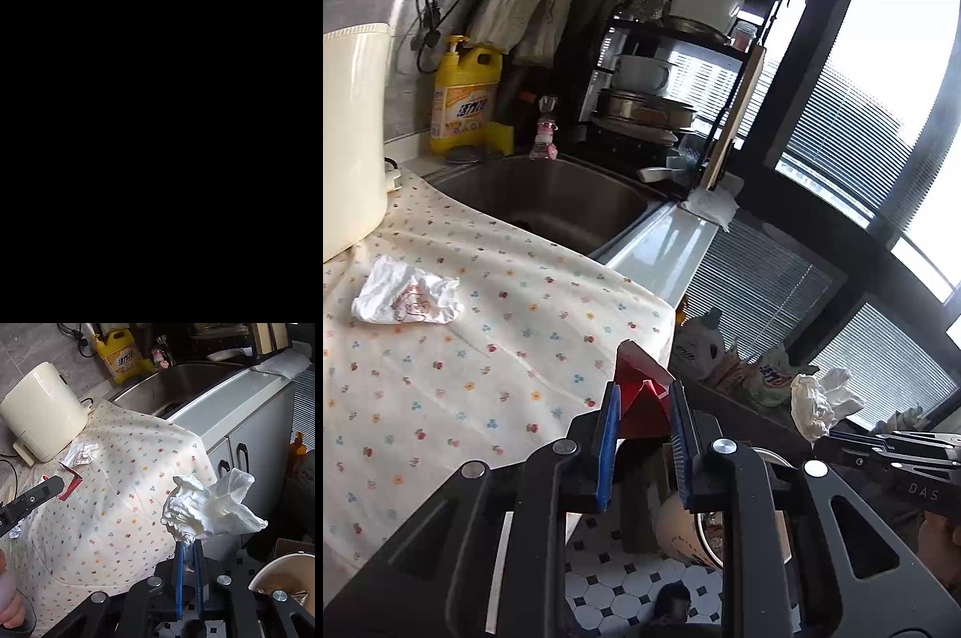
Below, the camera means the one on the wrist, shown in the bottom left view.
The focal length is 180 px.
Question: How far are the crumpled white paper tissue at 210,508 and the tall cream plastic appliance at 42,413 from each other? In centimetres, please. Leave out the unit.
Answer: 48.4

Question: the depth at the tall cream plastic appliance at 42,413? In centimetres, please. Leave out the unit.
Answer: 39.3

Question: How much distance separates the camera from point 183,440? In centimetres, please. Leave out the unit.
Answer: 27.0

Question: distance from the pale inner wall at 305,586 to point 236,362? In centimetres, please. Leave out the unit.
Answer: 67.0

